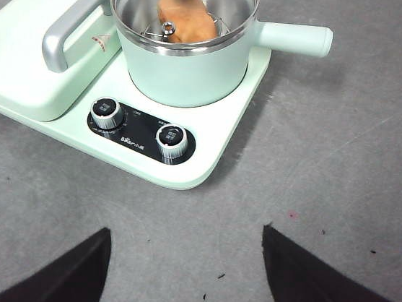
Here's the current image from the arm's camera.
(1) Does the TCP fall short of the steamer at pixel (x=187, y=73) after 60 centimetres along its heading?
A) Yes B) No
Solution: B) No
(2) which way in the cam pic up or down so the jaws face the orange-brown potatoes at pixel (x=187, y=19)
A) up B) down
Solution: A) up
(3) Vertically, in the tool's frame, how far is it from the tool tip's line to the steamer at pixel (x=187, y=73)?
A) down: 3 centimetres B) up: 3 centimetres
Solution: B) up: 3 centimetres
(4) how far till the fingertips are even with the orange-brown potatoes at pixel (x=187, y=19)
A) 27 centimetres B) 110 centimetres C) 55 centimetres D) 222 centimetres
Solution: A) 27 centimetres
